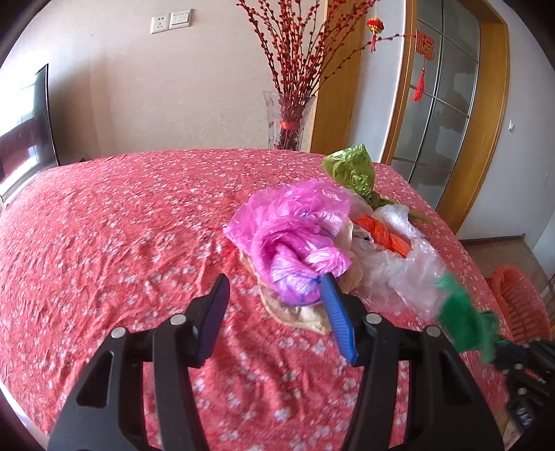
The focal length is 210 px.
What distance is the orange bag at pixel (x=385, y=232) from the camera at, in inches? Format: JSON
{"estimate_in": 8.2}
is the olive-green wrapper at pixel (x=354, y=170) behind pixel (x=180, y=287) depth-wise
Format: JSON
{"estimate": true}
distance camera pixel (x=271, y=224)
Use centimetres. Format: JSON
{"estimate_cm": 18.7}
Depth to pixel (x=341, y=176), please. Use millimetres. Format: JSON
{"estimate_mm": 249}
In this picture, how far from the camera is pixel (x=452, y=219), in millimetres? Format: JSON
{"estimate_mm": 1305}
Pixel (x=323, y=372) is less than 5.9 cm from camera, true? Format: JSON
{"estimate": false}
